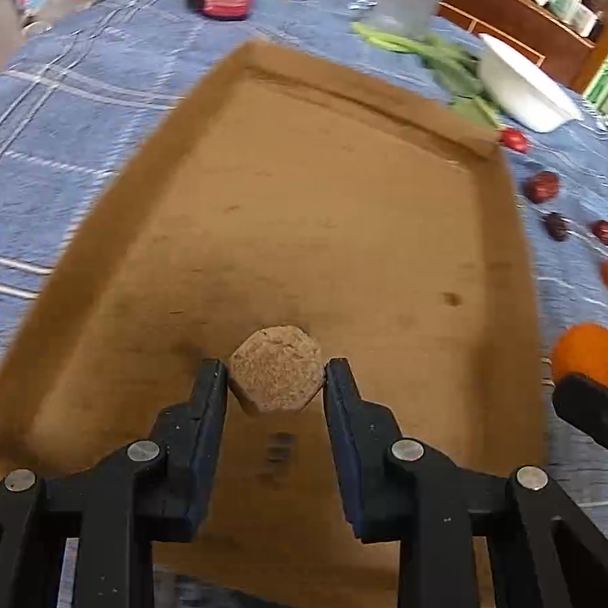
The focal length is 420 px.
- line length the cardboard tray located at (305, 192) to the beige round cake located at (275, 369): 14.4 cm
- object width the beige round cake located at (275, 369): 2.7 cm
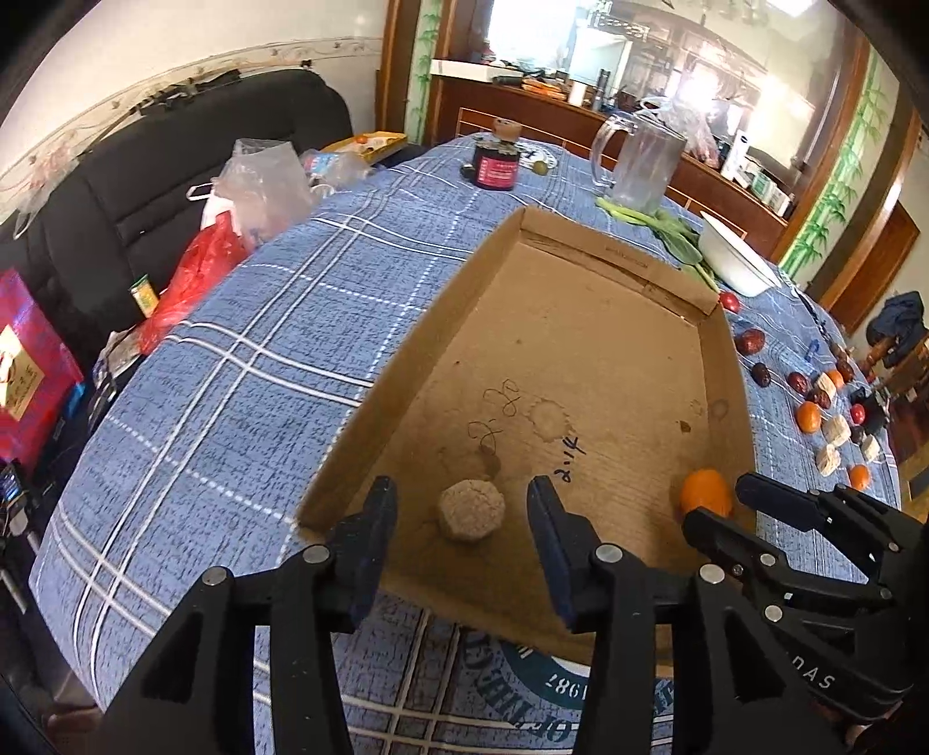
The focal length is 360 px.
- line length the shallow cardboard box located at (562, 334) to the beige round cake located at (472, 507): 14.6 cm
